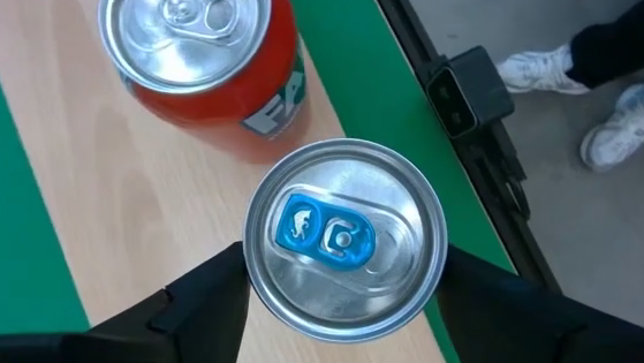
Report the depth value at the spot at pixel 48,151.
A: 0.242 meters
B: 0.124 meters
A
Which one is deeper in the image, the blue-and-silver can at 346,237 or the spot at pixel 457,62?
A: the blue-and-silver can at 346,237
B: the spot at pixel 457,62
B
Between the spot at pixel 296,231 and the blue-and-silver can at 346,237, what's the distance in m?
0.013 meters
distance from the spot at pixel 448,23 to the spot at pixel 586,171?
A: 0.301 meters
B: 0.552 meters
B
which is nearer, the spot at pixel 296,231 or the spot at pixel 448,23
A: the spot at pixel 296,231
B: the spot at pixel 448,23
A
What distance separates the spot at pixel 48,151 from the spot at pixel 457,62?
A: 0.046 meters
B: 0.083 meters
C: 0.270 meters
D: 0.150 meters
C
whether the spot at pixel 151,52 is farther from the viewer than the spot at pixel 551,232
A: Yes
B: No
B
